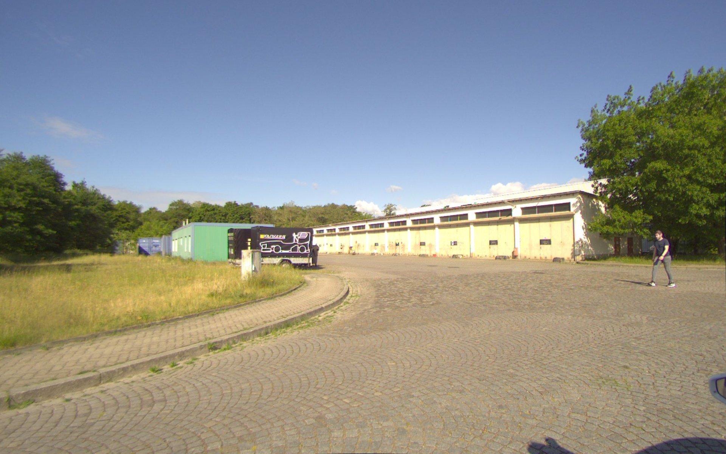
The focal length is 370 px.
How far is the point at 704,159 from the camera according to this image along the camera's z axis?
25.4 m

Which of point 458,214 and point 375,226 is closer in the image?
point 458,214

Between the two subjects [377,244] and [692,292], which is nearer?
[692,292]

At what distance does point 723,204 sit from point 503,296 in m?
22.6

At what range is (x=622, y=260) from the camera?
89.0 feet

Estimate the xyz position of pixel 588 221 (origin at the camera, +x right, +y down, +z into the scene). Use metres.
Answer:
(16.98, -0.60, 28.36)

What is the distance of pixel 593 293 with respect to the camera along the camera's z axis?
416 inches

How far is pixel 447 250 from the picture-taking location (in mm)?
44991

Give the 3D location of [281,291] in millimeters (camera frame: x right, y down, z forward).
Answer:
(-2407, 1710, 10664)

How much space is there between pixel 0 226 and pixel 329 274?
124 feet

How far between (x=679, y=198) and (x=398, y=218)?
32.3m

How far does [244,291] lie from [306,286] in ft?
8.50

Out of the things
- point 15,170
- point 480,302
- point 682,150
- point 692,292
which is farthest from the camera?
point 15,170

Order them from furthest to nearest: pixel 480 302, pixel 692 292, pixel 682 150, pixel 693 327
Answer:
1. pixel 682 150
2. pixel 692 292
3. pixel 480 302
4. pixel 693 327

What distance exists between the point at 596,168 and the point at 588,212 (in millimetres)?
5299

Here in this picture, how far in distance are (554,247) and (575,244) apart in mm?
1953

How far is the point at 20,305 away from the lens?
19.2 feet

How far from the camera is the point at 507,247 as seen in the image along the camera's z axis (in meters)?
37.2

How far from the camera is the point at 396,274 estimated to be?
17251mm

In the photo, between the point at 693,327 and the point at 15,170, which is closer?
the point at 693,327

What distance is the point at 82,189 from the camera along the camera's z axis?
74607mm

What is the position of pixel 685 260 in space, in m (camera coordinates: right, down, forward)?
(22.06, 2.03, 25.71)

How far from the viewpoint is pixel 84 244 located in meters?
77.1
